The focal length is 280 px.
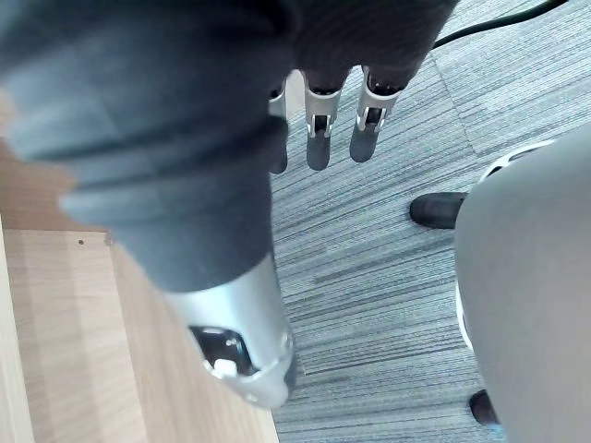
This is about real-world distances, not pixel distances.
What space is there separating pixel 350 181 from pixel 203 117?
0.610m

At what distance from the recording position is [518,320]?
0.076 m

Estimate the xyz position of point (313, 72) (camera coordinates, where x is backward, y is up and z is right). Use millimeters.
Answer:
(-77, 44, 7)

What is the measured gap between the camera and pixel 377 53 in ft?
0.198

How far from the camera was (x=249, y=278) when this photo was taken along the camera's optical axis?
0.054 m

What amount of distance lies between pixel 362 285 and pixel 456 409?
0.278 meters

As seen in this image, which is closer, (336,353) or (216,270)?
(216,270)

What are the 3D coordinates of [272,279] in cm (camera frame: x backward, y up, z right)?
(-6.0, -1.0, -0.3)

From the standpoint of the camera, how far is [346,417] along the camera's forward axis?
60.3 cm

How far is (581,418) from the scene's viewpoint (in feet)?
0.201

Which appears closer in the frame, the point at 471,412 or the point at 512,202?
the point at 512,202

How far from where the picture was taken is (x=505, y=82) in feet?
1.655

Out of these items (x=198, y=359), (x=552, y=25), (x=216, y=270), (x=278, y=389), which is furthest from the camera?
(x=198, y=359)

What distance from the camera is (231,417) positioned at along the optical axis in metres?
0.640

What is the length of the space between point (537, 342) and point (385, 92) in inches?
4.03

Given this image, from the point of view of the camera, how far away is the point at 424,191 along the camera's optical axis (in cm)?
55.7

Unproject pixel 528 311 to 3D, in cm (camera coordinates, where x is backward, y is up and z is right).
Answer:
(-7.3, -2.1, 6.4)

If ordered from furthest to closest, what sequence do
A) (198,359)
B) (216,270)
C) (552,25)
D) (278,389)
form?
1. (198,359)
2. (552,25)
3. (278,389)
4. (216,270)

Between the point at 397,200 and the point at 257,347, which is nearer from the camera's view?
the point at 257,347

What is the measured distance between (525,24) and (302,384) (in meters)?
0.845

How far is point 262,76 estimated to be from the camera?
1.70 inches

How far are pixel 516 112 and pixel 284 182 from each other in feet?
1.538

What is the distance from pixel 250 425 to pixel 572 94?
0.888 meters
